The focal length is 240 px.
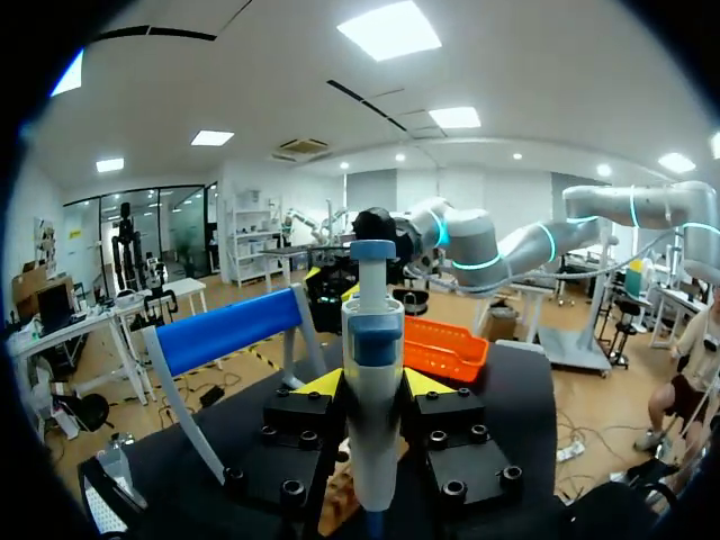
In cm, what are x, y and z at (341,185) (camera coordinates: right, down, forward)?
(-84.3, -276.8, 648.7)

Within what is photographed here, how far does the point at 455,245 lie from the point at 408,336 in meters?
0.40

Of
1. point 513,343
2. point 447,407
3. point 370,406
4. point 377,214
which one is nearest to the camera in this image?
point 447,407

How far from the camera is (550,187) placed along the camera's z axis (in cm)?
377.1

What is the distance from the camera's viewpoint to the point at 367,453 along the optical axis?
10.3cm

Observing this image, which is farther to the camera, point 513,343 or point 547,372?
point 513,343

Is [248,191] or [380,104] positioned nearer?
[380,104]

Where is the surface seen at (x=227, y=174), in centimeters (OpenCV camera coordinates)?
(-282.4, -209.5, 377.1)

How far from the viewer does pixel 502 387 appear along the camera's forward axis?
1.647 ft

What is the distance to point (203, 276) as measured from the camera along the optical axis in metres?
4.77

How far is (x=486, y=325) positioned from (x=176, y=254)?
19.768ft

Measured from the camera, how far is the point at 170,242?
391.0 cm

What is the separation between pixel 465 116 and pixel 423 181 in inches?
114.89

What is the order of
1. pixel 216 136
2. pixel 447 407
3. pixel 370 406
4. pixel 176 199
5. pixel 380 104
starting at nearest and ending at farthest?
pixel 447 407 < pixel 370 406 < pixel 380 104 < pixel 216 136 < pixel 176 199

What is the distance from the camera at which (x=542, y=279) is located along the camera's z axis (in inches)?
62.45

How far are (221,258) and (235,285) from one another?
728 mm

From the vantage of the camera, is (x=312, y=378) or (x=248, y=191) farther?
(x=248, y=191)

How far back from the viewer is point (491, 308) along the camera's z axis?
7.418 ft

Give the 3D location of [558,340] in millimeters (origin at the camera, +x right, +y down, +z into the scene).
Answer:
(1966, 624, 1871)

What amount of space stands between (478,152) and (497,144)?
2.045ft

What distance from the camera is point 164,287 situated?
1.35 m

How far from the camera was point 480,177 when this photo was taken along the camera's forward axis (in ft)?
14.79

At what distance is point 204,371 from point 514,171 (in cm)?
607.4
